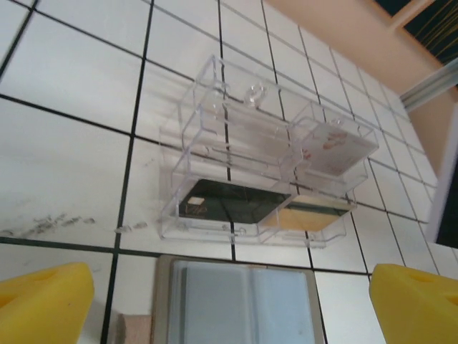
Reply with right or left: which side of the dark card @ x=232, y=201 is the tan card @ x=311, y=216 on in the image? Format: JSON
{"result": "right"}
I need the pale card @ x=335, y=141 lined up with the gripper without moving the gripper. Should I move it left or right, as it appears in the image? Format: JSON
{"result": "left"}
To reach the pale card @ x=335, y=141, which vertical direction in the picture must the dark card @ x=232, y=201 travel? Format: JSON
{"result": "up"}
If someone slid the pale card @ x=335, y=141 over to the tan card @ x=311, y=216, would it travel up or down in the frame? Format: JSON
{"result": "down"}
